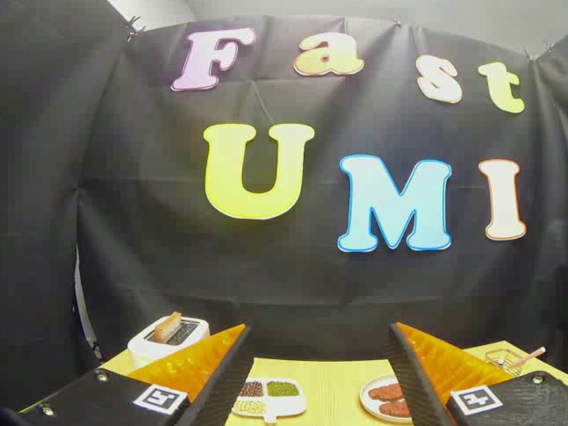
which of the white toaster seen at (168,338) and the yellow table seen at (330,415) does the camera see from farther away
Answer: the white toaster
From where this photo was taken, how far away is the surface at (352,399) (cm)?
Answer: 43.1 cm
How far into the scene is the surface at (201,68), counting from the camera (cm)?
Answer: 88.3 cm
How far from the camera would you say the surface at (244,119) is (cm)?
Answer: 82.5 cm
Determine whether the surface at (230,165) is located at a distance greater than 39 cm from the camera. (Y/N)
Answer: Y
